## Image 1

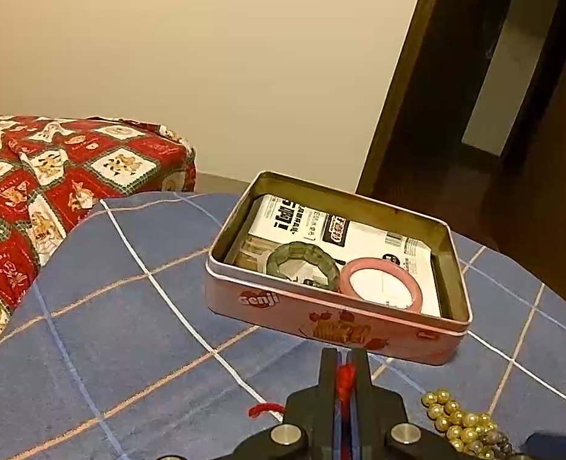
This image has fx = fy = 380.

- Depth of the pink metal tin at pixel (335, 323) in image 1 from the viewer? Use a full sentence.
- The depth of the pink metal tin at pixel (335, 323) in image 1 is 0.259 meters.
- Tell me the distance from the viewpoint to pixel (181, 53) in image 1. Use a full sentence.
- From where the picture was taken, pixel (181, 53) in image 1 is about 1.290 meters away.
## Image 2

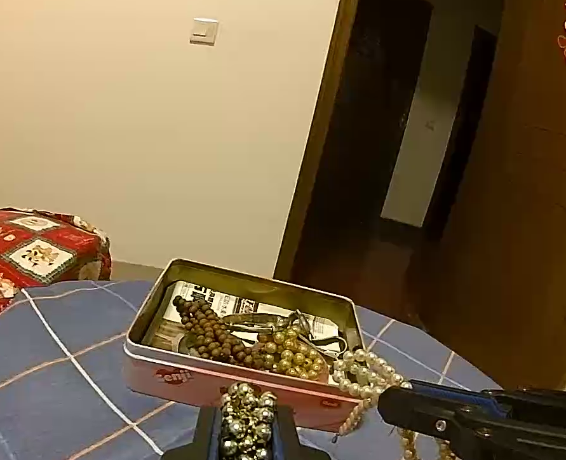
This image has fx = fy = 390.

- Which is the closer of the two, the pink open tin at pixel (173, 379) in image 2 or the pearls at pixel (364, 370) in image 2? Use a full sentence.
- For the pink open tin at pixel (173, 379) in image 2 versus the pearls at pixel (364, 370) in image 2, closer to the camera is the pearls.
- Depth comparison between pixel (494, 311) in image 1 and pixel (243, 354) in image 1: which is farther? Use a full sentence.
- Between pixel (494, 311) in image 1 and pixel (243, 354) in image 1, the more distant from the lens is pixel (494, 311) in image 1.
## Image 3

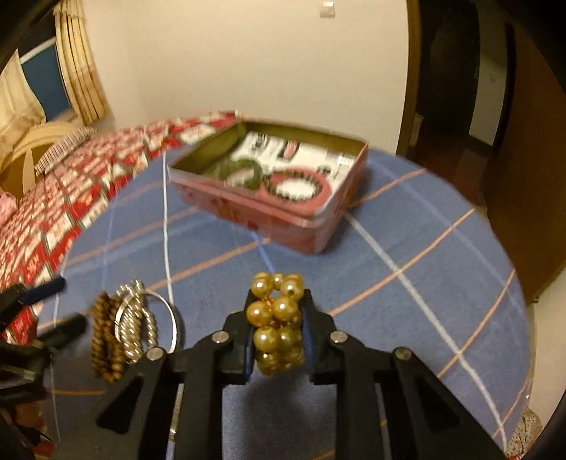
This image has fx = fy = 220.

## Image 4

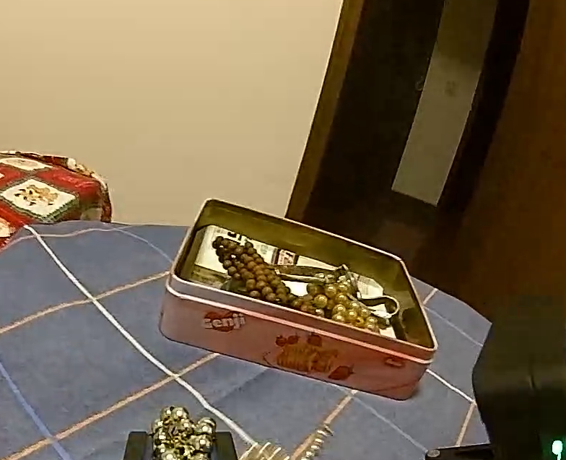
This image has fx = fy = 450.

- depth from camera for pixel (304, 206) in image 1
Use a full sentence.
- Relative to the camera, pixel (304, 206) in image 1 sits at a depth of 0.391 meters.
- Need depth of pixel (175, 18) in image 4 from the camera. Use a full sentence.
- The camera sees pixel (175, 18) in image 4 at a depth of 1.275 meters.
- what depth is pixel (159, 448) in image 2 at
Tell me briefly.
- Pixel (159, 448) in image 2 sits 0.231 meters from the camera.
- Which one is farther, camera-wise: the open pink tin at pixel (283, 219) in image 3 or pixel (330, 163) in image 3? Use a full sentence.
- Of the open pink tin at pixel (283, 219) in image 3 and pixel (330, 163) in image 3, the camera is farther from pixel (330, 163) in image 3.
